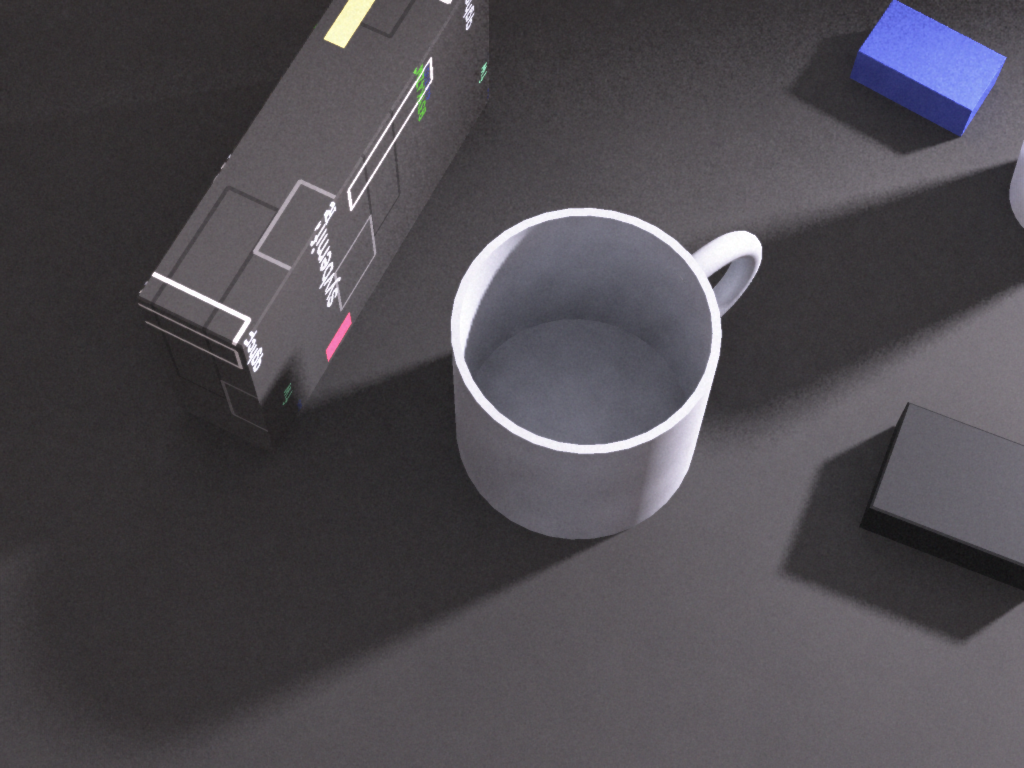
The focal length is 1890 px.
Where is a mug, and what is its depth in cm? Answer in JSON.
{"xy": [588, 366], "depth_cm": 72.9}
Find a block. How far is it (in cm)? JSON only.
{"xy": [927, 67], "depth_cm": 76.4}
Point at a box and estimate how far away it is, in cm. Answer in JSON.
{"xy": [314, 208], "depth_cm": 64.8}
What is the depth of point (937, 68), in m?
0.76
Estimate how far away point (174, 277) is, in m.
0.64
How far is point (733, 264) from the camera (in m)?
0.70
